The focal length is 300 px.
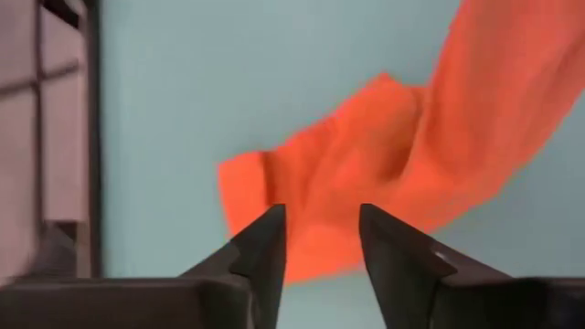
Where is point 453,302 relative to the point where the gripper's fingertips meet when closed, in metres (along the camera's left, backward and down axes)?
(-0.018, 0.057, 0.005)

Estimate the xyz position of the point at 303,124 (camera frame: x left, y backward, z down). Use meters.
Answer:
(-0.010, -0.392, -0.056)

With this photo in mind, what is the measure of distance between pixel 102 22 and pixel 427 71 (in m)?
0.52

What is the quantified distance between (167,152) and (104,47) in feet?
0.72

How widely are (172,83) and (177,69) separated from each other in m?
0.02

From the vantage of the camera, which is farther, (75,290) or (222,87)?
(222,87)

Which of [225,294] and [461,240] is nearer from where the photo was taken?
[225,294]

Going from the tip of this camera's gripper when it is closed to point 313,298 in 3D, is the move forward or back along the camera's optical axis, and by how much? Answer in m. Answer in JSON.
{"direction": "forward", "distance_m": 0.246}

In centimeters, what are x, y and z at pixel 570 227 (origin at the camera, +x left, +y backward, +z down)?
(-28.6, -30.4, 6.2)

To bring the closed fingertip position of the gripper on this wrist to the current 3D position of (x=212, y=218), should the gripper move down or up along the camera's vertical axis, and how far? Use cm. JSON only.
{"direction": "down", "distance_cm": 5.1}

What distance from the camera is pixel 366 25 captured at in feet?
1.28

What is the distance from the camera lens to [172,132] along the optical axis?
1.404ft

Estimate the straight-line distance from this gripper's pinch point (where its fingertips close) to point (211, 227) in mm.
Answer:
319

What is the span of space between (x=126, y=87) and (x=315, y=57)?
29.5 cm

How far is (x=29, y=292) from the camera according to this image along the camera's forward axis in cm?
3.5

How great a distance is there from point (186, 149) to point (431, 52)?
34.9cm

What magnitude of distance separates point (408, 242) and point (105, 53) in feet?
1.84

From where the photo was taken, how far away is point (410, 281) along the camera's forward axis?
6.8 cm

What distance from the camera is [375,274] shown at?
0.09m

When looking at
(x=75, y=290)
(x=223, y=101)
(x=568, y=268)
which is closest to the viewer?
(x=75, y=290)

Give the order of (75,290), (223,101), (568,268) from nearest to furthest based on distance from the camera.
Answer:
(75,290) → (568,268) → (223,101)

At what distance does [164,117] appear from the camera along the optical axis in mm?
433

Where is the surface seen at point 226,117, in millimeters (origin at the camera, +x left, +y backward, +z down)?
(96, -414, -69)

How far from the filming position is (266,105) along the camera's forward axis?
1.329 ft

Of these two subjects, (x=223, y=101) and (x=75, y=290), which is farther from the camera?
(x=223, y=101)

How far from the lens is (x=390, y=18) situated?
383mm

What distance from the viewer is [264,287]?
0.229 feet
